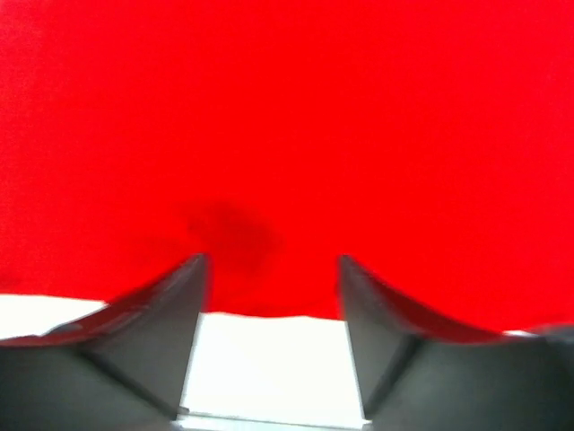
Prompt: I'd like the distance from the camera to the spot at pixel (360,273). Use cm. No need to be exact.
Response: 12

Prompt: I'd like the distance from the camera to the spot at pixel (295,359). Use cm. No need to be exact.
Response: 26

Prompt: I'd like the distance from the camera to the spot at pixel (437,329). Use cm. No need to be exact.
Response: 7

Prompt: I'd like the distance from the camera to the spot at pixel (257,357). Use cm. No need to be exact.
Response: 25

